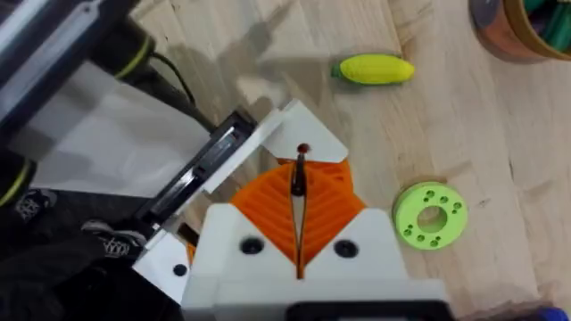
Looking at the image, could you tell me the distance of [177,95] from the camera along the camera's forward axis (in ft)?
0.712

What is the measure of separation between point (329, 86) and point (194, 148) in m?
0.219

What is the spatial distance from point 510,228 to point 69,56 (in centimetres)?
49.1

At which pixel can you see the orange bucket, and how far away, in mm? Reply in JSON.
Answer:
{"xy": [526, 28], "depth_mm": 266}

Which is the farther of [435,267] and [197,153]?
[435,267]

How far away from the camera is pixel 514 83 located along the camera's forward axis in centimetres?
37.6

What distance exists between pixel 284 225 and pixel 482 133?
35.6cm

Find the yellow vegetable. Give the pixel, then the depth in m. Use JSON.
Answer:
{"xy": [375, 68], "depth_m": 0.343}

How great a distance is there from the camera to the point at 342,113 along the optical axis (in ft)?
1.259

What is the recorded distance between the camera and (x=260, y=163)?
0.395 metres

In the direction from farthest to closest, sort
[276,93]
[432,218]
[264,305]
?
1. [432,218]
2. [276,93]
3. [264,305]

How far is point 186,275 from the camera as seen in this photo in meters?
0.232

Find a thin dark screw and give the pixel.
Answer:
(301, 174)

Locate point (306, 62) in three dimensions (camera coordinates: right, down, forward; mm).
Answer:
(19, -106, 369)

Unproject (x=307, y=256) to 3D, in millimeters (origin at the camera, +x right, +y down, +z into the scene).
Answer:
(6, 35, 115)

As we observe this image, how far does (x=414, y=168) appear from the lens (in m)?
0.399

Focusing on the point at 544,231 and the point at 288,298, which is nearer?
the point at 288,298

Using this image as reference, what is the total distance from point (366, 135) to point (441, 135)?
0.090 metres

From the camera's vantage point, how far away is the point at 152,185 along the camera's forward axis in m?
0.190

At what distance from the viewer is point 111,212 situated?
1394mm

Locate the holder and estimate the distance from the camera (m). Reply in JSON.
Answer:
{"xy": [507, 32], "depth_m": 0.293}
